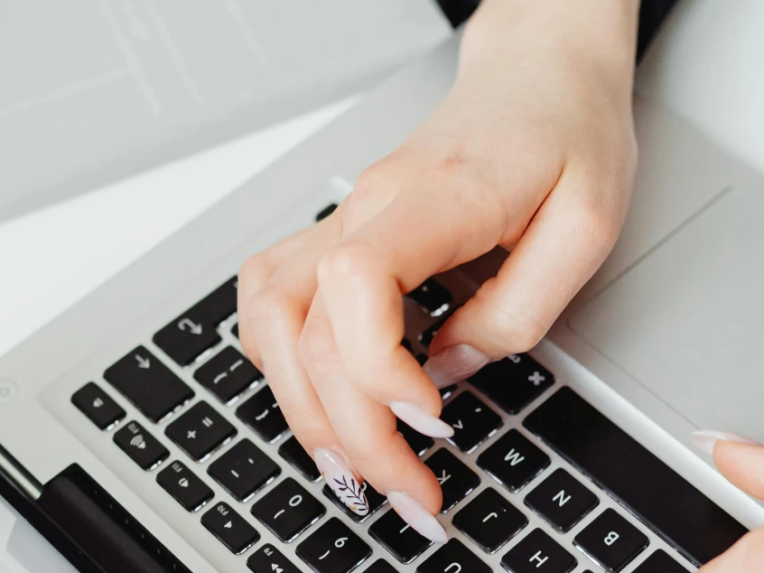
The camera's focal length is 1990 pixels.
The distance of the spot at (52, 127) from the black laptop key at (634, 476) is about 226 mm.
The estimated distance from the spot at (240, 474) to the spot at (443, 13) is 195 mm.
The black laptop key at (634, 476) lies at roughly 543 mm from the camera.
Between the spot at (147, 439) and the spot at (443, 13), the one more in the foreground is the spot at (147, 439).
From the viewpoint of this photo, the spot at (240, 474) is 552 mm away.
